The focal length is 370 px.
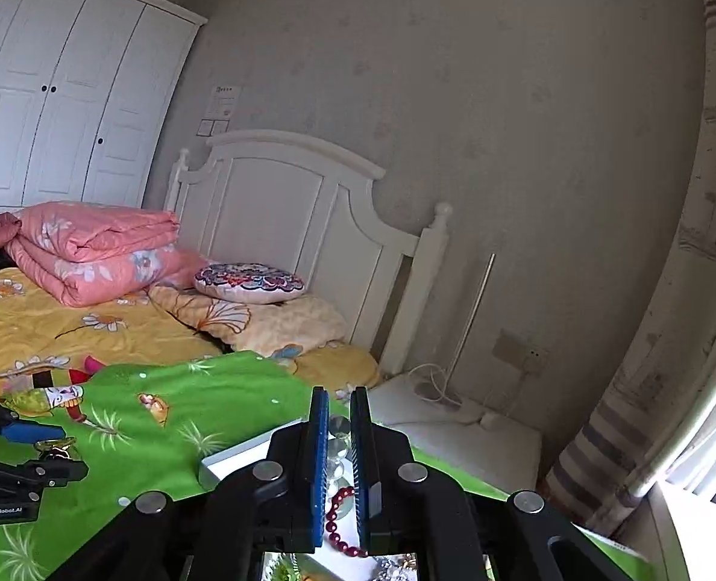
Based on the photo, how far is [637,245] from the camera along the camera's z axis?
0.876 metres

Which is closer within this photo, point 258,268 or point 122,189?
point 258,268

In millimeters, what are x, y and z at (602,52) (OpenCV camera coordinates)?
(869, -844, 884)

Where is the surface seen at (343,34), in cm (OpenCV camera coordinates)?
(-4.8, -115.3, 137.6)

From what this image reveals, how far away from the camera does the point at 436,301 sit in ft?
3.951

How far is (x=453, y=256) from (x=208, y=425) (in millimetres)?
946

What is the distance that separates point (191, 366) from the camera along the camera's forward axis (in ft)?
1.790

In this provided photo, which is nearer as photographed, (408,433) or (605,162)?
(408,433)

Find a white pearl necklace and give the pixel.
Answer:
(337, 455)

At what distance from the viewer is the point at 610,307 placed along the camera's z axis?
3.044 feet

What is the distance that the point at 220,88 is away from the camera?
1.759 m

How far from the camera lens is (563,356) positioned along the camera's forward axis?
1004 mm

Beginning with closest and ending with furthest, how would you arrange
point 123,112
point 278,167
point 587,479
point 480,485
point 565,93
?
point 480,485
point 587,479
point 565,93
point 278,167
point 123,112

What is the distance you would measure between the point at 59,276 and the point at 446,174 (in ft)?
4.256

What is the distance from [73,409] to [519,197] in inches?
47.34

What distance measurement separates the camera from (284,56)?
1535mm

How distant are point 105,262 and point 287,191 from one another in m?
0.761

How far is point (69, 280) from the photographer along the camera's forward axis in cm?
87.3
